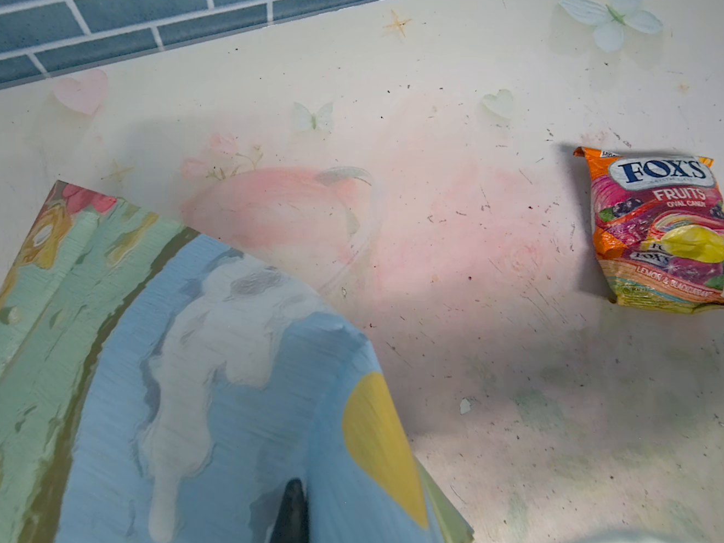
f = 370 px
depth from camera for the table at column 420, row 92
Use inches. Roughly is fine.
16 in

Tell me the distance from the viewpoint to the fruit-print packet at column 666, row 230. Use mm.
366 mm

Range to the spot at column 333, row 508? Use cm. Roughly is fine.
7 cm

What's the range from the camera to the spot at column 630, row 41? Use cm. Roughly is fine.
47 cm

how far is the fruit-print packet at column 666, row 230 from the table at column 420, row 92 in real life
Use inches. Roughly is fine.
10 in

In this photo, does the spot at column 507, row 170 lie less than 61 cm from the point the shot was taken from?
yes

